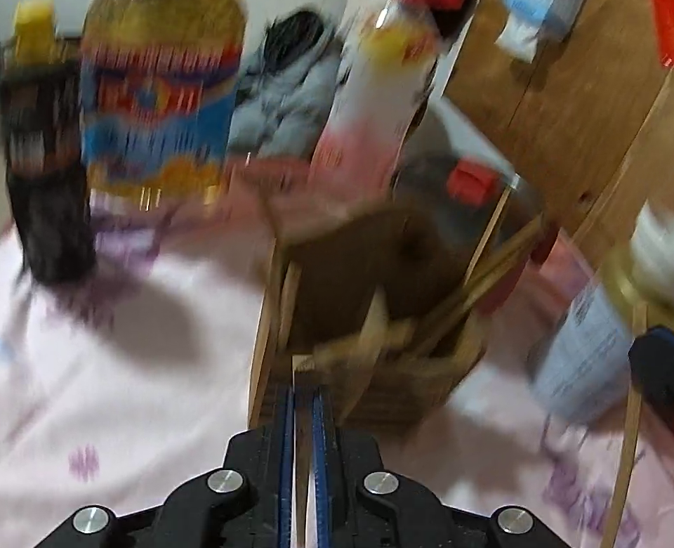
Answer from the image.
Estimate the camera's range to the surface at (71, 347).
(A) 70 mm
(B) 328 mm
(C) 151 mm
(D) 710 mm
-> B
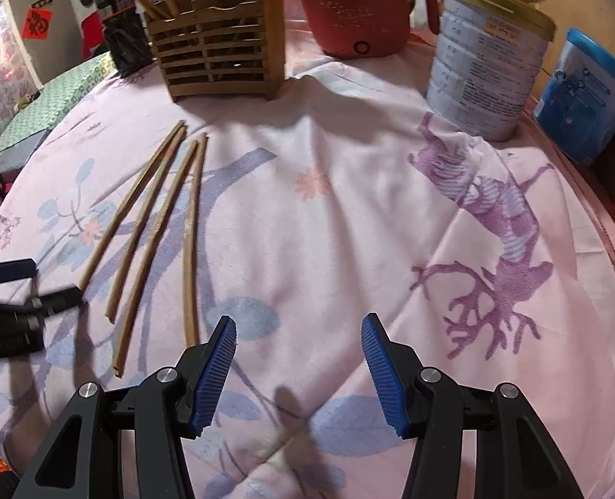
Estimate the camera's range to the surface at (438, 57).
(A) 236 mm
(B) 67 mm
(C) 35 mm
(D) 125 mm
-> A
